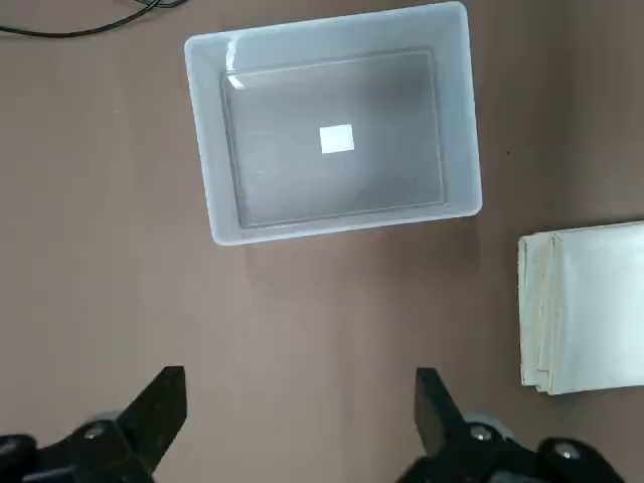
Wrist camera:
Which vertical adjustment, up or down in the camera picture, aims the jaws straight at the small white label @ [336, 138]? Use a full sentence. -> To line up on the small white label @ [336, 138], the camera view shows the gripper should go up.
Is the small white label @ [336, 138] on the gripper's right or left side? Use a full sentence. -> Aligning the TCP with the small white label @ [336, 138] requires a shift to the right.
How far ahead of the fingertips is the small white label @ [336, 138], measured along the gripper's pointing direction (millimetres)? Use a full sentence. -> In the gripper's forward direction, the gap from the tips to the small white label @ [336, 138] measures 420 mm.
